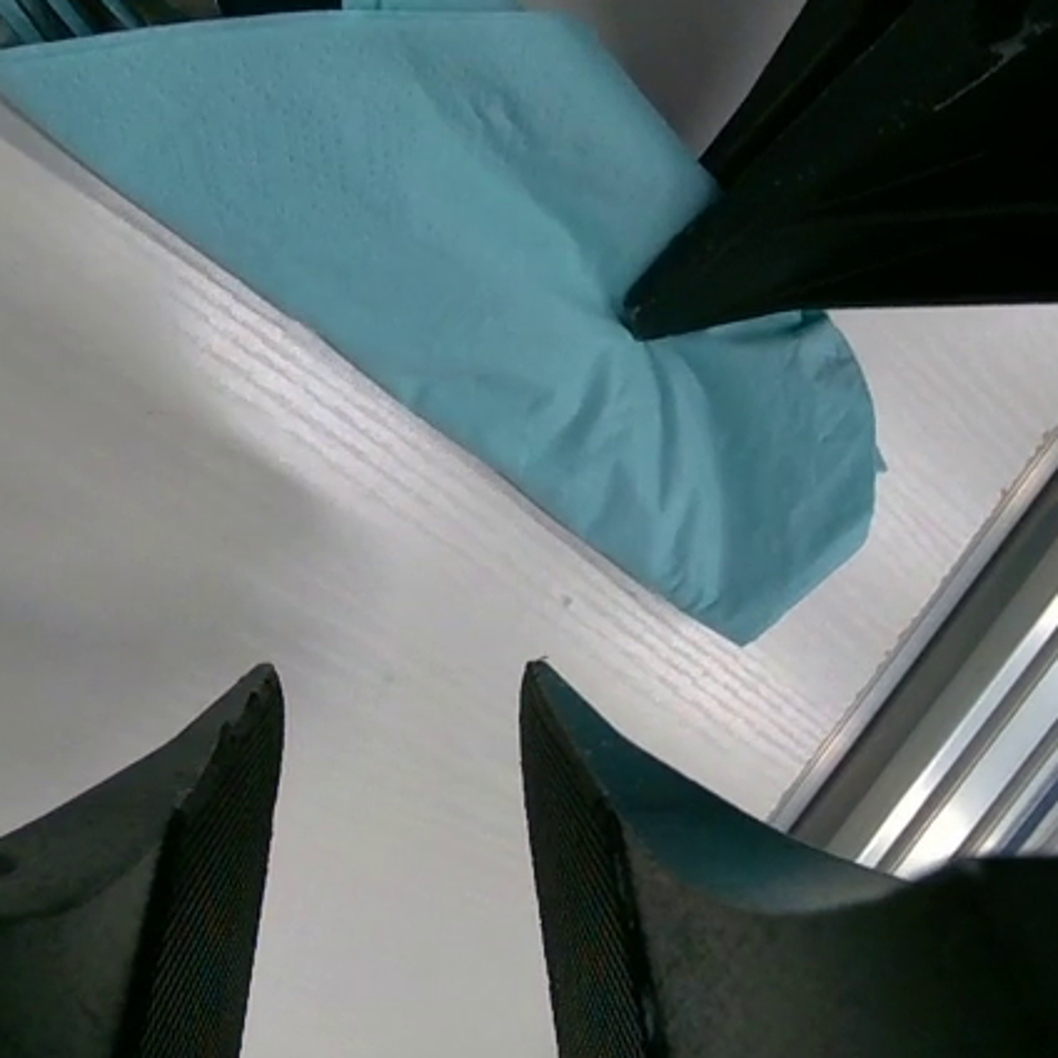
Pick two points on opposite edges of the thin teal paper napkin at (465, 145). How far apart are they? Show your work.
Real span ~ 6.4 cm
Opposite edges: (323, 334), (562, 18)
Span in the image = sqrt((562 - 323)**2 + (334 - 18)**2) = 396 px
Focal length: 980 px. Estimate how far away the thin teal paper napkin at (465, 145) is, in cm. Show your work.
Depth = focal length * real span / span in the image = 980 * 6.4 / 396 = 15.8 cm
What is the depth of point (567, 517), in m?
0.209
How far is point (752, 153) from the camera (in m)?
0.167
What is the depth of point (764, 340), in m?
0.198
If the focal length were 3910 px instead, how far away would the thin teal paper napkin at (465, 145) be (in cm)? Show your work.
Depth = focal length * real span / span in the image = 3910 * 6.4 / 396 = 63.2 cm
